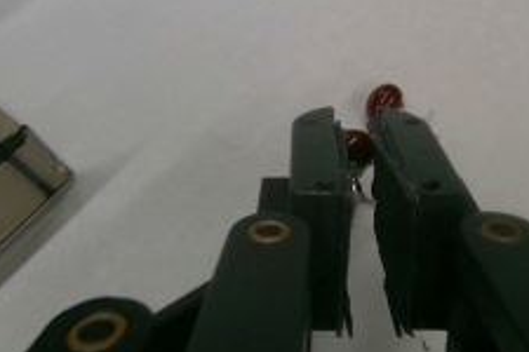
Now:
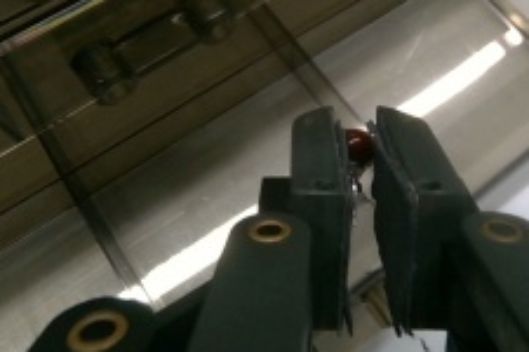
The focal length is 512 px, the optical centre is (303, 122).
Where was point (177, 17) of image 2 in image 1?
out of view
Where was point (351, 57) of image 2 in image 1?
out of view
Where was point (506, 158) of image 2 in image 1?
out of view
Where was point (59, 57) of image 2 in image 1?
out of view
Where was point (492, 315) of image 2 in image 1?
on the gripper
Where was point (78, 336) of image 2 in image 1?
on the gripper
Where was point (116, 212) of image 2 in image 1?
out of view
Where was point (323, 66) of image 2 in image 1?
out of view
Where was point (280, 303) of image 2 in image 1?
on the gripper
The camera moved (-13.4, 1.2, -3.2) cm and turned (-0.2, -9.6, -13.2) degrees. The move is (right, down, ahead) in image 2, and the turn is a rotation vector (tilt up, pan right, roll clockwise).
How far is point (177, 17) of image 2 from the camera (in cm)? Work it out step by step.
In image 1: out of view, so can't triangulate
Depth by eye ≈ 11.1 cm
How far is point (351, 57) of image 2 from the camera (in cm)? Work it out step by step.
In image 1: out of view, so can't triangulate
Depth by eye ≈ 16.9 cm
